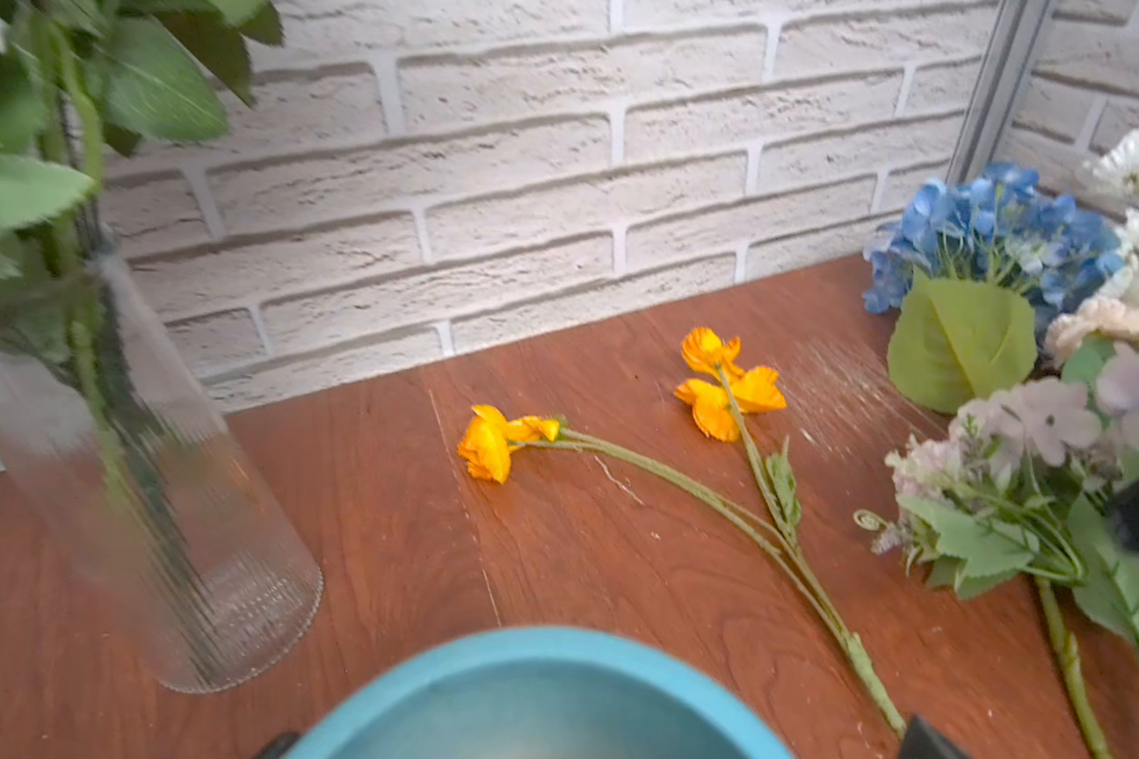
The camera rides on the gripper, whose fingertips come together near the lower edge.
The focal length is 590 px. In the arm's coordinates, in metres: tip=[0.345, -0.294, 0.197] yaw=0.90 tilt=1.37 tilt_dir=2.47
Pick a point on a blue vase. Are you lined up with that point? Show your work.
Blue vase: at (527, 661)
Spot straight below the gripper: (608, 747)
Error right in the image ≈ -0.011 m
Error up in the image ≈ 0.000 m
Image right, in the arm's axes = (cos(yaw), sin(yaw)) = (cos(0.90), sin(0.90)) = (0.622, 0.783)
Image up, in the arm's axes = (-sin(yaw), cos(yaw)) = (-0.783, 0.622)
Move = error right × image right + error up × image up = -0.011 × (0.622, 0.783) + 0.000 × (-0.783, 0.622) = (-0.007, -0.009) m
Goal = tip + move = (0.345, -0.294) + (-0.007, -0.009) = (0.338, -0.303) m
Length of the move = √((-0.007)² + (-0.009)²) = 0.011 m
Lined up (within 0.02 m)? 0.011 < 0.02, so yes
